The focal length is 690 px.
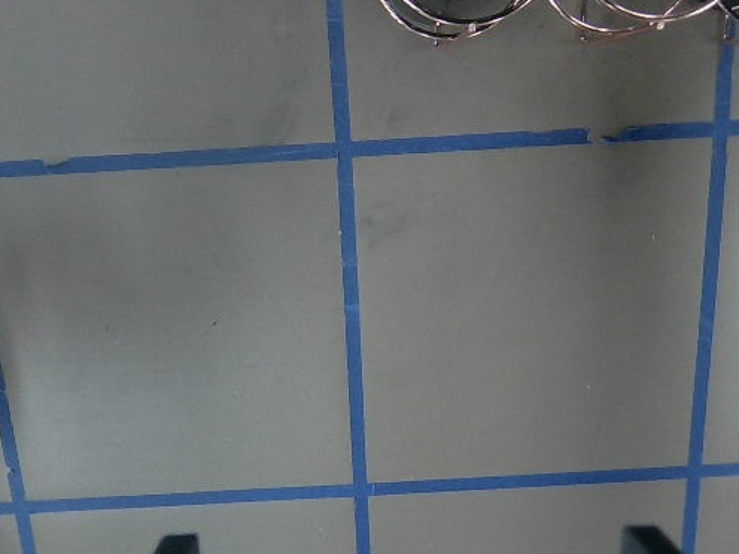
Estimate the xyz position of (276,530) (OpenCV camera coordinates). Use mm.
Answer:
(-68, 186, 499)

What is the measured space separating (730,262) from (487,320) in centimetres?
16.4

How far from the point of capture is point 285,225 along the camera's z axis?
0.447 m

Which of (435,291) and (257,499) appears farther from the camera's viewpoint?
(257,499)

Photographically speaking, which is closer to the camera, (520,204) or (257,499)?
(520,204)

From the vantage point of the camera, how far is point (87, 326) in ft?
1.510

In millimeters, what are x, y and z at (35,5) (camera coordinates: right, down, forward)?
(-201, -164, 412)

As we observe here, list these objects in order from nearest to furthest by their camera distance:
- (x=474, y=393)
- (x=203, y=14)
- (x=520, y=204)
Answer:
(x=203, y=14) → (x=520, y=204) → (x=474, y=393)

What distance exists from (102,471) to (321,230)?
0.771 feet

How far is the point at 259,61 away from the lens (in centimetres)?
42.3

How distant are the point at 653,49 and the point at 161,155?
0.312 meters

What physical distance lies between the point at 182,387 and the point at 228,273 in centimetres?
8.9

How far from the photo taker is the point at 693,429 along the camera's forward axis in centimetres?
48.6

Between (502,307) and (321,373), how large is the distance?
13.1 cm

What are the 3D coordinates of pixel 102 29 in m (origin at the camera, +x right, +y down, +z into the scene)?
(-0.162, -0.150, 0.416)

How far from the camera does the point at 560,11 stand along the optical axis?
15.60 inches

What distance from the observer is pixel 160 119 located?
0.430 meters

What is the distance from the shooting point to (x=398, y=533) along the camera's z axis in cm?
50.1

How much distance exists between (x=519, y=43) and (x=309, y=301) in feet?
0.688

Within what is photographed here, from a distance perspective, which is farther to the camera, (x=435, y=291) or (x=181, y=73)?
(x=435, y=291)

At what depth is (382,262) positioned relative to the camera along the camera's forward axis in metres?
0.454

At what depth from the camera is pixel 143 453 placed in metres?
0.483

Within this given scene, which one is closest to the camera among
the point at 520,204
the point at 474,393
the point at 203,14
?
the point at 203,14
